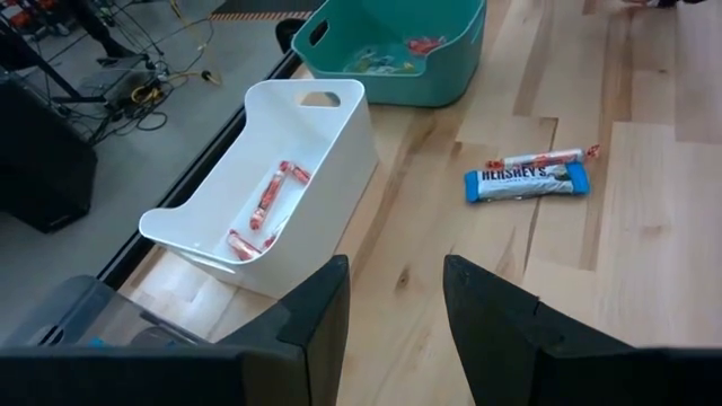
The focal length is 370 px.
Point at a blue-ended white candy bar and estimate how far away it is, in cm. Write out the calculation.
Location: (557, 179)
Edge pixels: (466, 186), (586, 178)
Apparent size = √((586 - 466)² + (186 - 178)²) = 120 px
Real size ≈ 9.2 cm
Distance = focal length × real size / apparent size = 370 × 9.2 / 120 = 28.4 cm
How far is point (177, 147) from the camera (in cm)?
219.0
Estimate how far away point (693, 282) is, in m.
0.228
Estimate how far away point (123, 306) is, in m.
0.289
